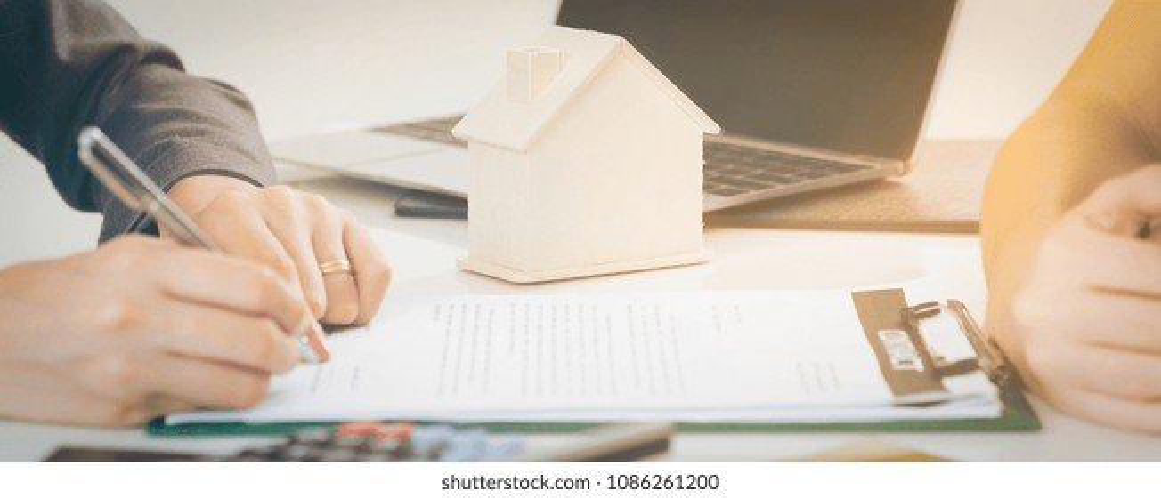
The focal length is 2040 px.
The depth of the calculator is sixty-six centimetres.
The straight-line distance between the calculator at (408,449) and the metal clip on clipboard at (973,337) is twenty-one centimetres.
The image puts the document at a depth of seventy-two centimetres.
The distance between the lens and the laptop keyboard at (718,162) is one hundred one centimetres.
